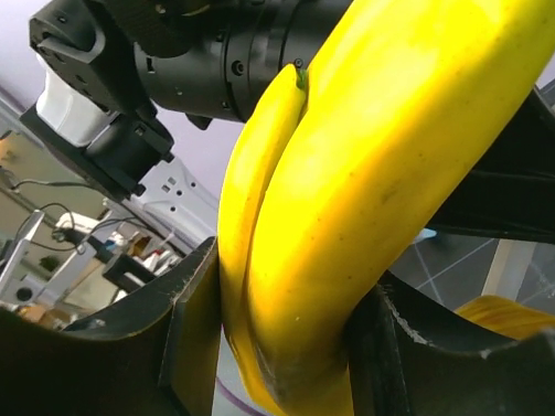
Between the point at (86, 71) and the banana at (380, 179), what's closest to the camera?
I'd say the banana at (380, 179).
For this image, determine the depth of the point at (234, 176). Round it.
About 11 cm.
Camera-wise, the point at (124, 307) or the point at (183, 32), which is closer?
That's the point at (124, 307).
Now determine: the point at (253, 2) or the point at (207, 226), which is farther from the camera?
That's the point at (207, 226).
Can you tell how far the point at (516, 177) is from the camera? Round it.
The camera is 15 cm from the point at (516, 177).
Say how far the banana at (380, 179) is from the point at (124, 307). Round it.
About 6 cm, straight-line.
